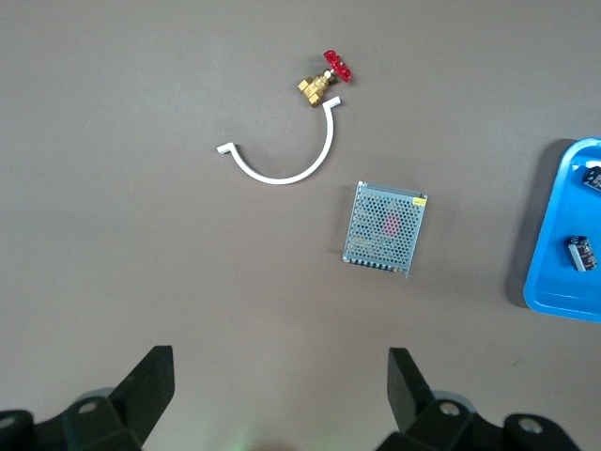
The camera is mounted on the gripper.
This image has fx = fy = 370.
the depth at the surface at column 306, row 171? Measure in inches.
21.6 inches.
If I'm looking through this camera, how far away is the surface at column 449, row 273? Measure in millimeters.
584 millimeters.
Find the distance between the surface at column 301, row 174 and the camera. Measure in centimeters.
55.1 centimeters.
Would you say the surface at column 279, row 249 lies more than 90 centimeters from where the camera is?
Nope.
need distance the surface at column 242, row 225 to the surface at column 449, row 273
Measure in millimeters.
343 millimeters.
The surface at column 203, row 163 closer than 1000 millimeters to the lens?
Yep.
